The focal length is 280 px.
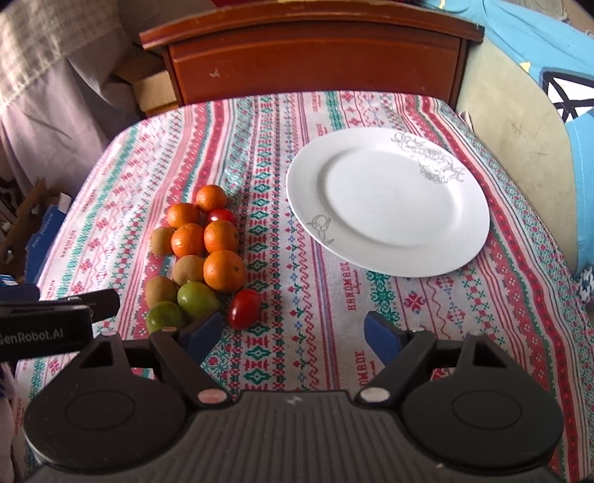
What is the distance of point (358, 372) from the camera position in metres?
0.165

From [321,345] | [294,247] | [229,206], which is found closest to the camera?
[321,345]

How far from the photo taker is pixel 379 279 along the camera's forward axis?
0.206m

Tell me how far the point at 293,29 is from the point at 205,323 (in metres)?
0.364

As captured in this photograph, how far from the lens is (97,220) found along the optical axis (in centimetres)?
27.0

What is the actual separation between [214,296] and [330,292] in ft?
0.275

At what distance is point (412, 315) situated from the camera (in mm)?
187

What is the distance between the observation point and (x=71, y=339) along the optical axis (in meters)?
0.084

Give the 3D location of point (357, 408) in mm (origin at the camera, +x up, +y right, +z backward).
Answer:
(-35, 14, -53)

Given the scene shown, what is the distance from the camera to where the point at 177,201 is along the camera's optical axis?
0.274 m

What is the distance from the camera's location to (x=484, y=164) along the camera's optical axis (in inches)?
10.52

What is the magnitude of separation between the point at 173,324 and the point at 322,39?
374 millimetres

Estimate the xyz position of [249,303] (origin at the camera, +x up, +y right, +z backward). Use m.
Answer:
(-0.036, -0.031, -0.186)

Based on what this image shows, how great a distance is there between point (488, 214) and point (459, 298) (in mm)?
98

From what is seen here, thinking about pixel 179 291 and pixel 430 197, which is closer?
pixel 179 291

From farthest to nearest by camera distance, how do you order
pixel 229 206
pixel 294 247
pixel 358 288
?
pixel 229 206, pixel 294 247, pixel 358 288

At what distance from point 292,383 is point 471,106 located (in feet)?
1.476

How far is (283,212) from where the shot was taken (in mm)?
252

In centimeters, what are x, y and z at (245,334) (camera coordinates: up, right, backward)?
(-6.0, -3.5, -18.8)

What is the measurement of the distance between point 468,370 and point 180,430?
0.238 feet

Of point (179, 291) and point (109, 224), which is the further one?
point (109, 224)

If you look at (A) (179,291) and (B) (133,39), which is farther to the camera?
(B) (133,39)

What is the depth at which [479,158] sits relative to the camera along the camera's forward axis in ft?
0.905
